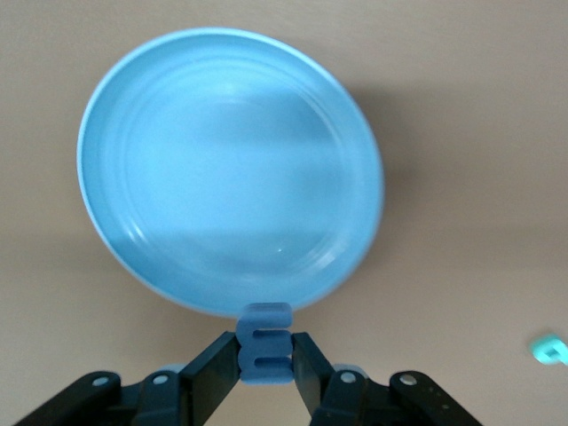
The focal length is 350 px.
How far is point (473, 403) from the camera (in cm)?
33.5
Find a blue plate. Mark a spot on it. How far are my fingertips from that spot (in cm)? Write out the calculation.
Where the fingertips would meet: pixel (265, 346), depth ≈ 16.4 cm
Blue plate: pixel (231, 169), depth ≈ 23.7 cm
Ahead = object depth − fingertip depth = 23.7 − 16.4 = 7.3 cm
Right of the fingertips ≈ -2.8 cm
Down from the fingertips ≈ -9.5 cm
Total distance = √(ahead² + right² + down²) = √(7.3² + (-2.8)² + (-9.5)²) = 12.3 cm
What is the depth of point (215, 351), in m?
0.135
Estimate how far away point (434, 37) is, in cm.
20.1
